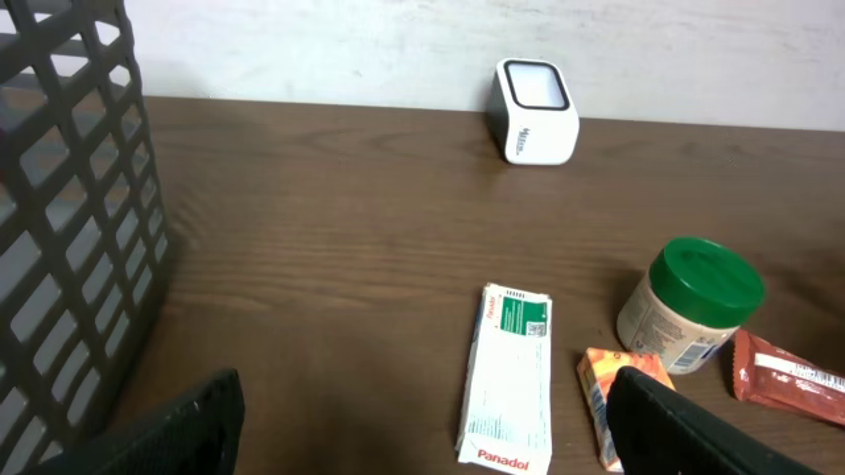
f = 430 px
- How far should you strafe to line up with the orange packet at (602, 362)?
- Right 119 millimetres
- Give the along-axis distance from the fingertip plane to the barcode at (696, 348).
- 156 millimetres
- how far sideways is the white Panadol box at (506, 420) from the tool tip
- Right 49 millimetres
- How far forward must the end effector still travel before its fingertips come level with the white Panadol box at (506, 420)?
- 111 millimetres
- Determine if the end effector, advanced 400 millimetres along its pointing direction, would still be short of the orange packet at (602, 362). Answer yes or no.
- No
- Seen from my wrist camera, is the white Panadol box at (506, 420) above or below my line, and how far?
- Down 138 millimetres
- How far to the side of the end effector does the barcode at (696, 348) lie?
- Right 184 millimetres
